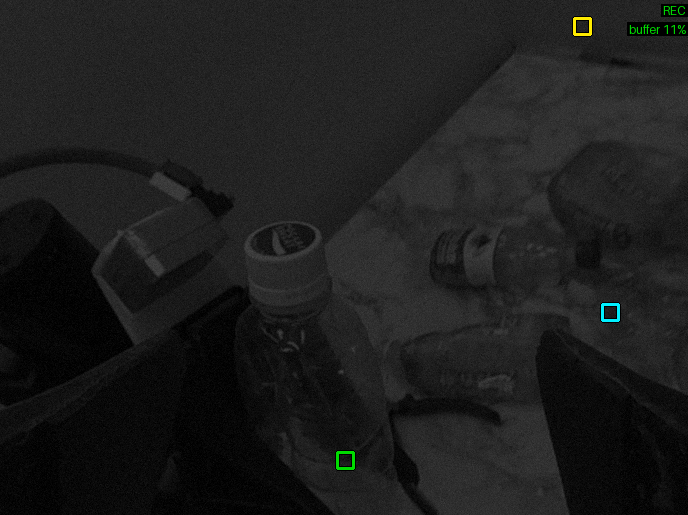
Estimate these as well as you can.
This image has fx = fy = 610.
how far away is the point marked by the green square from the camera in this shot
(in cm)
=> 25.4cm
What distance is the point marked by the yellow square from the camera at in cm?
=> 86.1cm
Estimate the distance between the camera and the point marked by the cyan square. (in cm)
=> 58.8cm
